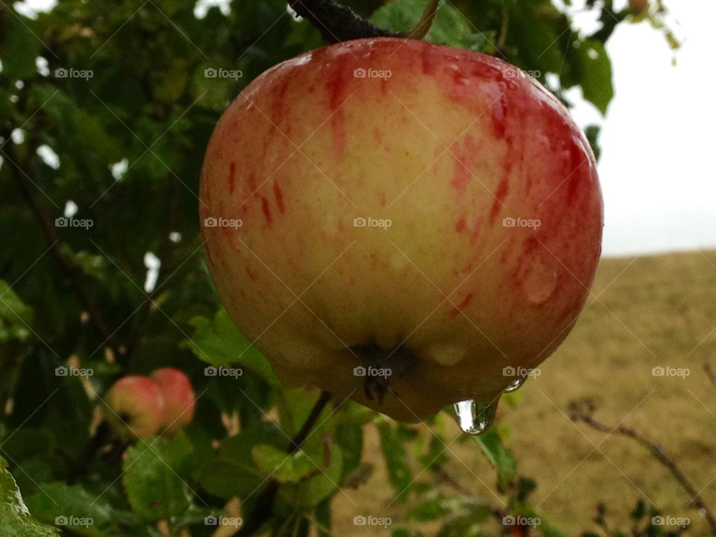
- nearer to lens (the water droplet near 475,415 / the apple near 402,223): apple
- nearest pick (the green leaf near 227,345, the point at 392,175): point at 392,175
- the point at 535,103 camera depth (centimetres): 18.9
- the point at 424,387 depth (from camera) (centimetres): 20.2
